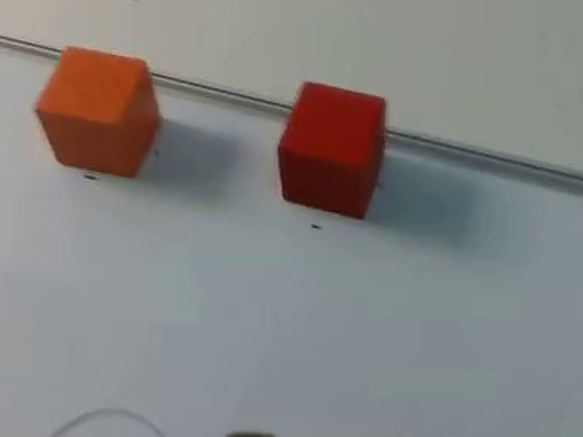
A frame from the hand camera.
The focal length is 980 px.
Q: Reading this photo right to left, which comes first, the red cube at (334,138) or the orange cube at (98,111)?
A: The red cube
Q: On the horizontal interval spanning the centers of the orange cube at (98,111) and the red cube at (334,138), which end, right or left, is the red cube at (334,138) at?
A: Right
